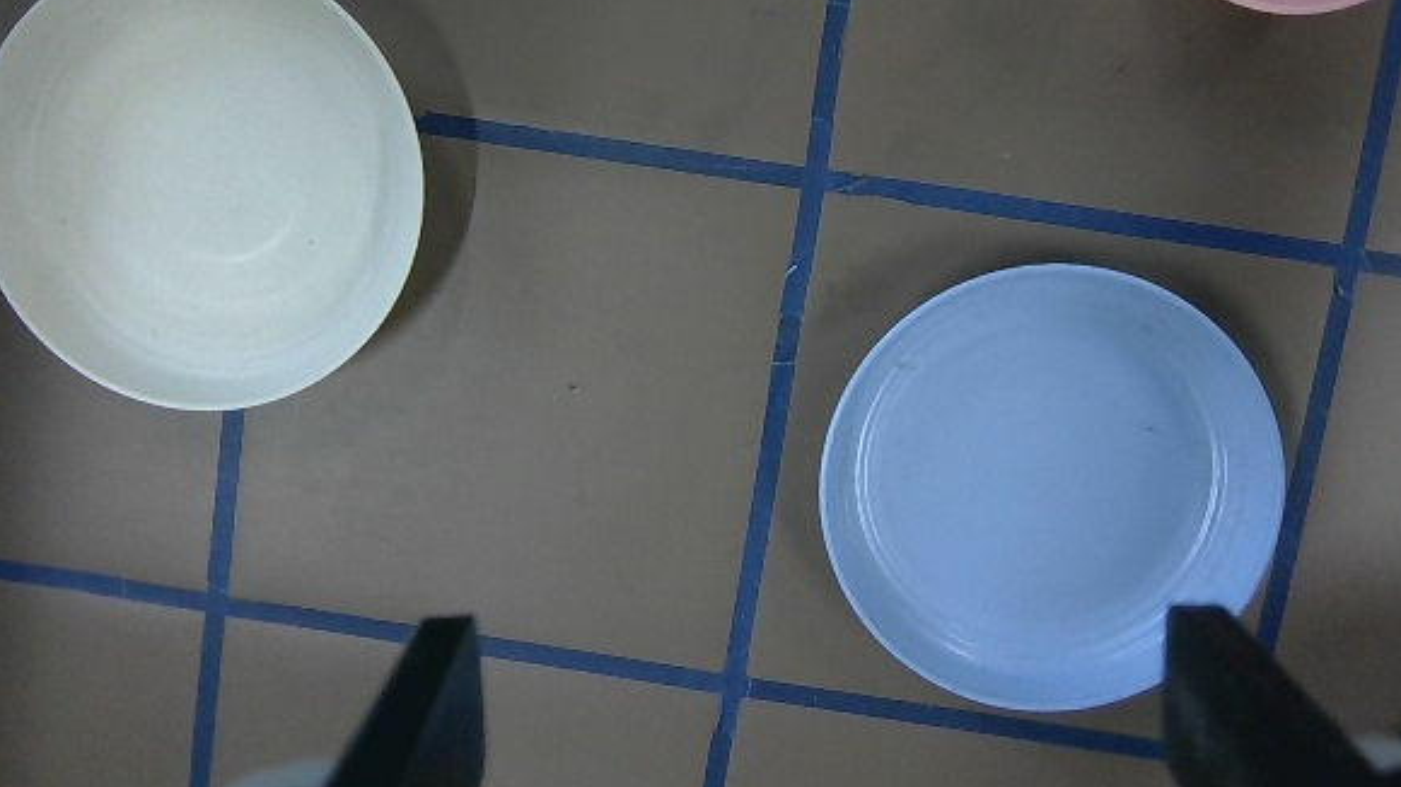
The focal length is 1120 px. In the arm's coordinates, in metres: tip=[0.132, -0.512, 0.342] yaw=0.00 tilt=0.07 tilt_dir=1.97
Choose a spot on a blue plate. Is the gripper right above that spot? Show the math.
Blue plate: at (1054, 486)
Where the gripper would land: (784, 325)
Error right in the image ≈ 0.121 m
Error up in the image ≈ -0.077 m
Image right, in the arm's axes = (cos(yaw), sin(yaw)) = (cos(0.00), sin(0.00)) = (1.000, 0.000)
Image up, in the arm's axes = (-sin(yaw), cos(yaw)) = (0.000, 1.000)
Move = error right × image right + error up × image up = 0.121 × (1.000, 0.000) + (-0.077) × (0.000, 1.000) = (0.121, -0.077) m
Goal = tip + move = (0.132, -0.512) + (0.121, -0.077) = (0.253, -0.589) m
Distance to move = √(0.121² + (-0.077)²) = 0.143 m
Lined up (within 0.02 m)? 0.143 ≥ 0.02, so no
